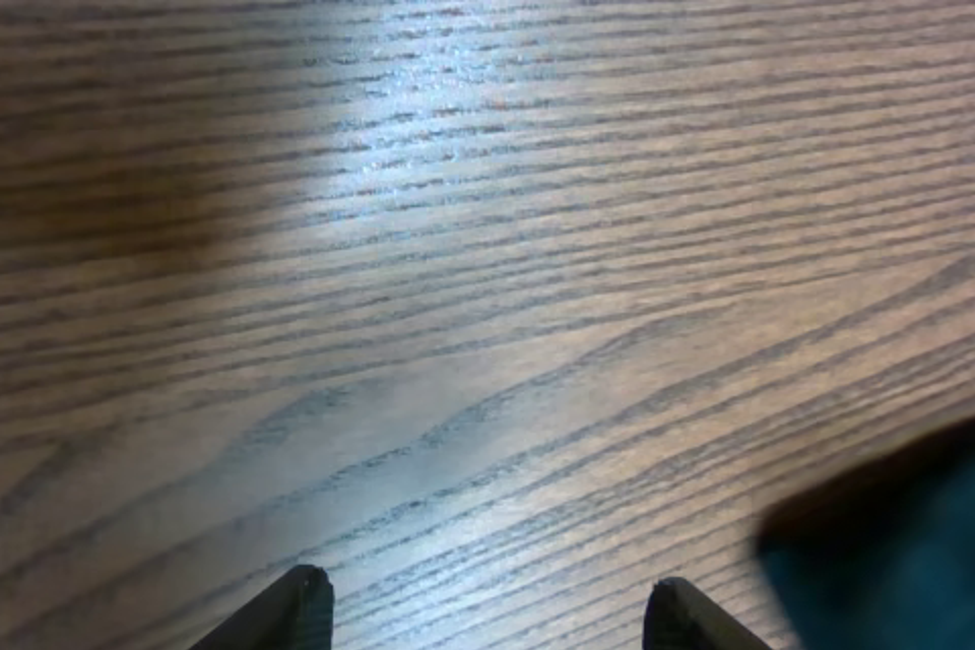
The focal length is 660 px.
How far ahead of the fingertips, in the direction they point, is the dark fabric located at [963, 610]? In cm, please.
8.6
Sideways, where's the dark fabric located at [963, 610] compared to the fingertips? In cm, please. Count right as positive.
15.4
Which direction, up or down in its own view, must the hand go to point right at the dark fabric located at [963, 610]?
down
